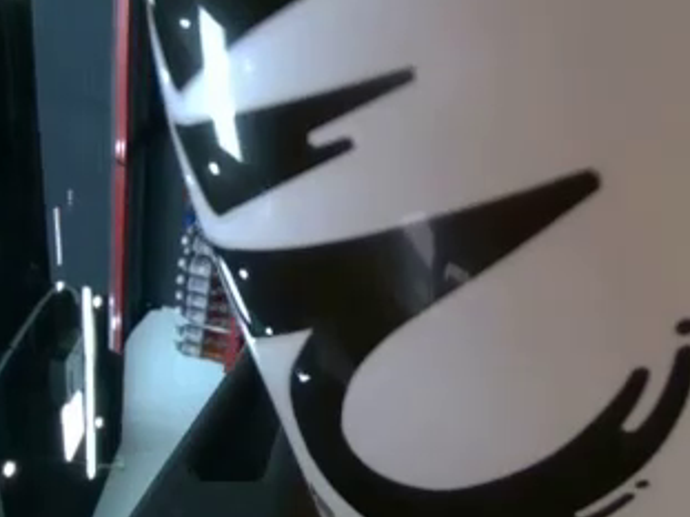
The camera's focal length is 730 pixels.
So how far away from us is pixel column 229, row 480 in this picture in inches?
About 3.4 inches
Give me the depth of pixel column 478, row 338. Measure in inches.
About 2.2 inches
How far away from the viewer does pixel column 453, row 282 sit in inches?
About 2.2 inches
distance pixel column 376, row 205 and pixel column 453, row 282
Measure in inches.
About 0.3 inches
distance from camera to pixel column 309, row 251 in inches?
About 2.4 inches
